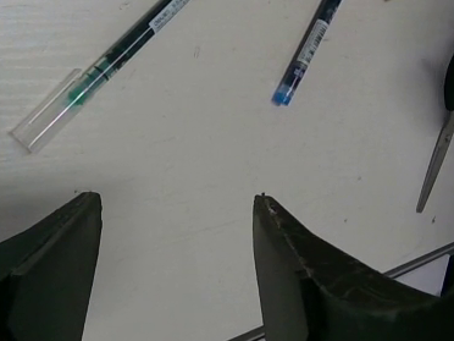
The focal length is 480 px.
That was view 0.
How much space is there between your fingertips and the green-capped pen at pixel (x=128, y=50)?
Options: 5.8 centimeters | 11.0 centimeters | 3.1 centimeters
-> 11.0 centimeters
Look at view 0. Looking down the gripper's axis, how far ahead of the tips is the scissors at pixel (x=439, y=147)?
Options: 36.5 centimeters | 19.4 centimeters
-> 19.4 centimeters
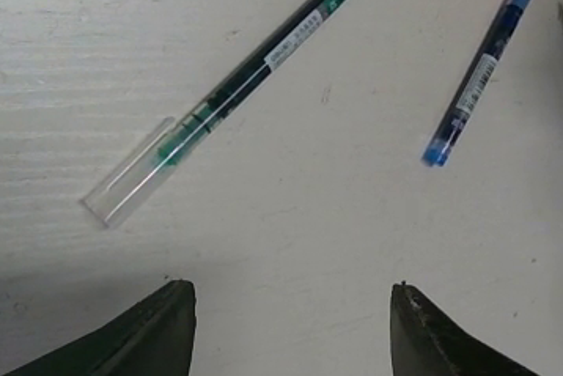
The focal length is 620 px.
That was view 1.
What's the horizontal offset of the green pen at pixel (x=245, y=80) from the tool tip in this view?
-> Left: 2.0 centimeters.
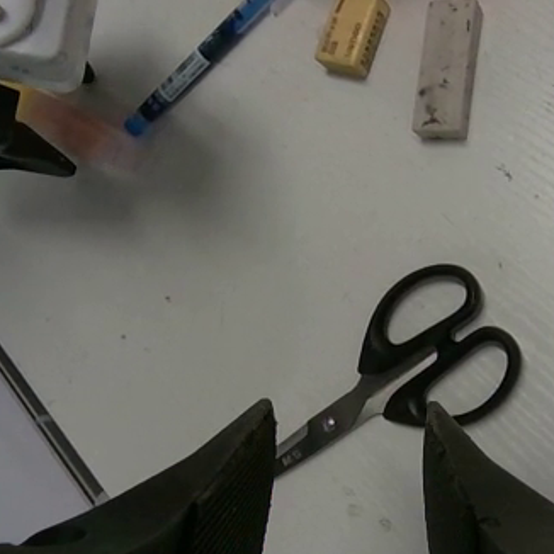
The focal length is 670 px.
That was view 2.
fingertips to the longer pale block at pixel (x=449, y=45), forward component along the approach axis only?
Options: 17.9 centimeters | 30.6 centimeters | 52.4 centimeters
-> 17.9 centimeters
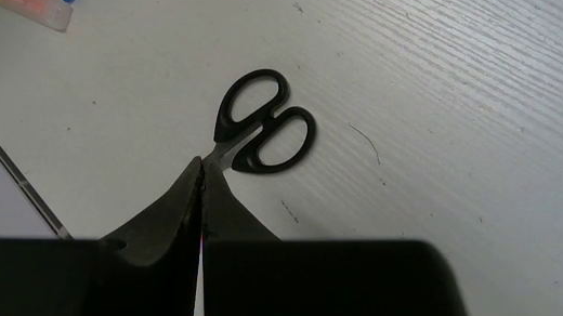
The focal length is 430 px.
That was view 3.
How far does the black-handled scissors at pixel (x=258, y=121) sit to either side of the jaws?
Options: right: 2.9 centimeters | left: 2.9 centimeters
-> right: 2.9 centimeters
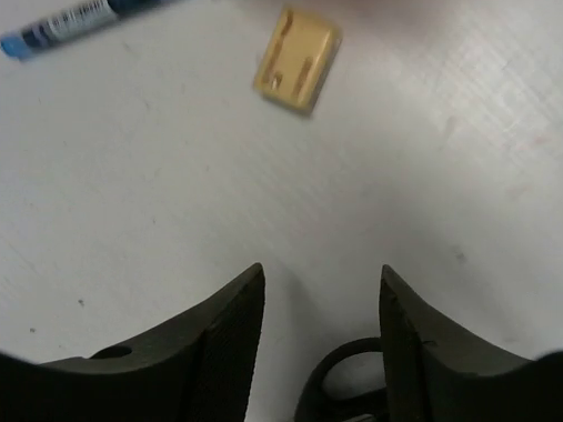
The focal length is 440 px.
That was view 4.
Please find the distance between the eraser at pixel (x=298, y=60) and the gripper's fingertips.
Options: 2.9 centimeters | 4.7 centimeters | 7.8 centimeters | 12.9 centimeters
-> 7.8 centimeters
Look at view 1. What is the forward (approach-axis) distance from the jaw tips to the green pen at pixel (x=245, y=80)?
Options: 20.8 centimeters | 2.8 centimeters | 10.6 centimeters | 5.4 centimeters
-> 10.6 centimeters
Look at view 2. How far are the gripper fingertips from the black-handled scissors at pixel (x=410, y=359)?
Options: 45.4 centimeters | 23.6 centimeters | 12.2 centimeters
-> 12.2 centimeters
